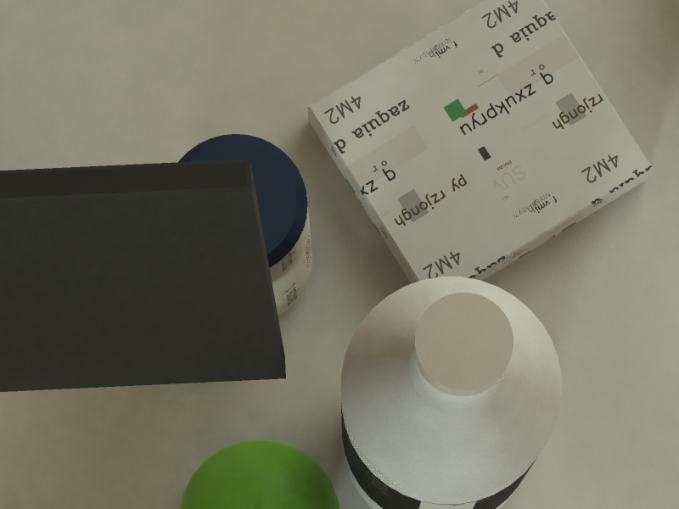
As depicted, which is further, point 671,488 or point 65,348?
point 671,488

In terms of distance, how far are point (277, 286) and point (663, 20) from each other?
8.50 inches

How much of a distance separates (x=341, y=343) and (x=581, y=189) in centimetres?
11.7

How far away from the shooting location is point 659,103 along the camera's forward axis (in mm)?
1207

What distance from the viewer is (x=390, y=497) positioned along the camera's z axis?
1.07 meters

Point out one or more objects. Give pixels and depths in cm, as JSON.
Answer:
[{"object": "bottle", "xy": [447, 396], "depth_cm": 91.2}]

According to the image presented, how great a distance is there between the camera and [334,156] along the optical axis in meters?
1.19

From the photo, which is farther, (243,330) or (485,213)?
(485,213)

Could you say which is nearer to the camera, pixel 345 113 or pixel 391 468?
pixel 391 468

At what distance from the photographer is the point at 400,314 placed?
98.1 cm

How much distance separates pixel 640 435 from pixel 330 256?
0.15 m

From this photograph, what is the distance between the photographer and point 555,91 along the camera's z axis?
117.9cm

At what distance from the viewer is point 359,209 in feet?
3.94

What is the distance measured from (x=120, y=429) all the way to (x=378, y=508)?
0.11 meters

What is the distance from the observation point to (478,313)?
34.98 inches

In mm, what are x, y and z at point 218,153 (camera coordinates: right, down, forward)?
(-44, -37, 1067)

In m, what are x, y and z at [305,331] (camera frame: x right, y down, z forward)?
(-0.014, 0.031, 1.192)

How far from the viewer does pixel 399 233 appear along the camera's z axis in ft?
3.84
